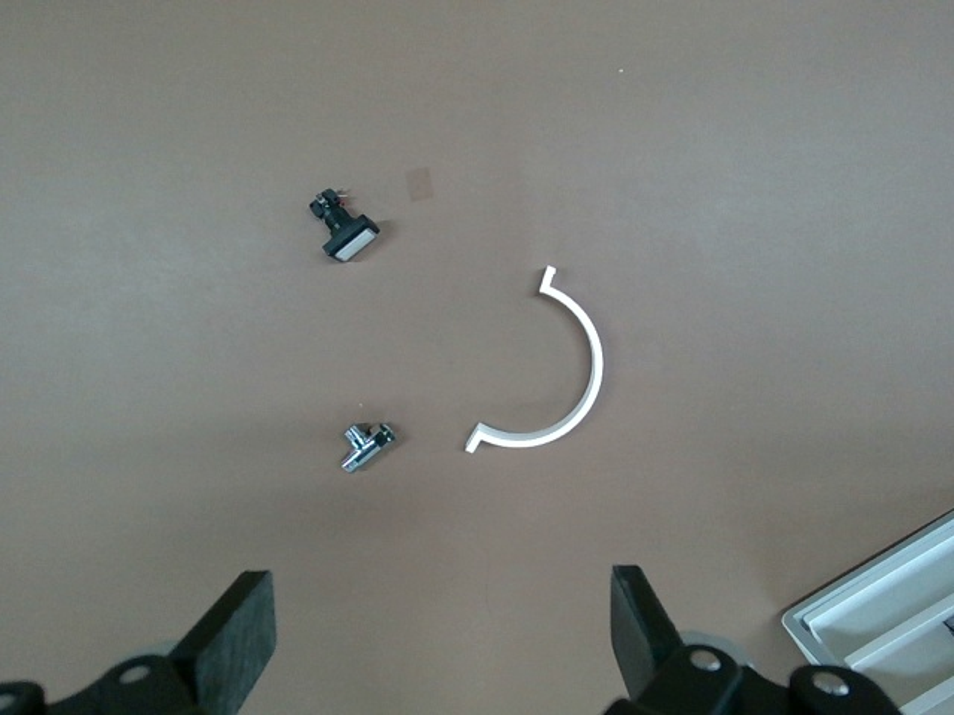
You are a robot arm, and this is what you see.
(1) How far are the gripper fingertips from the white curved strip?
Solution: About 40.4 cm
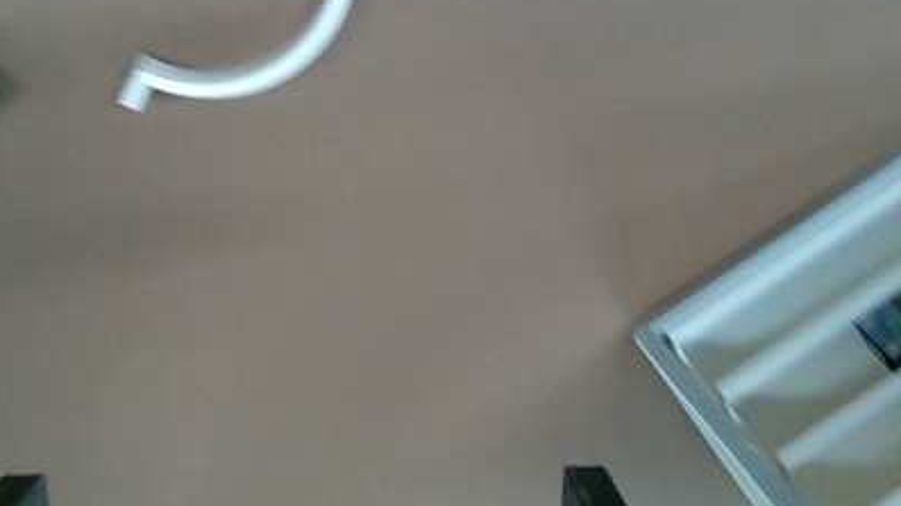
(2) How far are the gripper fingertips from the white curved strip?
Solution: About 36.3 cm
